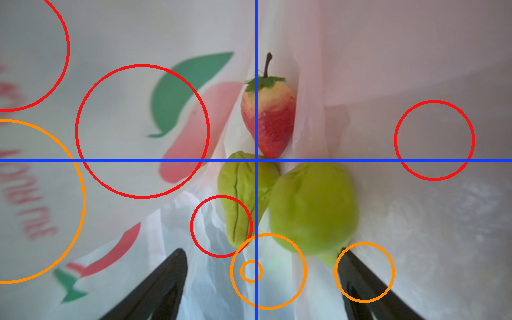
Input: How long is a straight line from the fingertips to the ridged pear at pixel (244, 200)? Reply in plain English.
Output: Distance is 8.2 centimeters.
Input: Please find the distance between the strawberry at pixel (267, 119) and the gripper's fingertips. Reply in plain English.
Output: The strawberry at pixel (267, 119) is 9.3 centimeters away.
